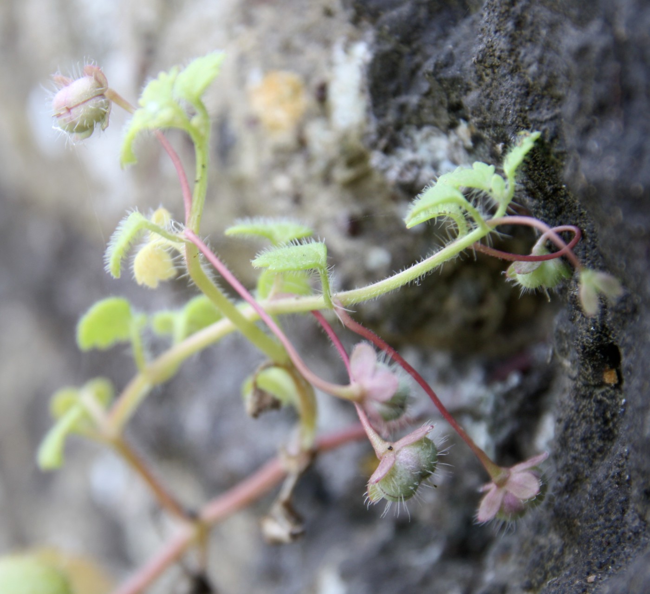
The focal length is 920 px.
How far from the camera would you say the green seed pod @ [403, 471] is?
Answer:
Approximately 2 inches.
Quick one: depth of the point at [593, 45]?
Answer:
It's 2 inches away.
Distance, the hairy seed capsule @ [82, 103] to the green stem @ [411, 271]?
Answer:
~1 inch
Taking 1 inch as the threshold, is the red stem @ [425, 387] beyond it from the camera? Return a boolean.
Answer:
True
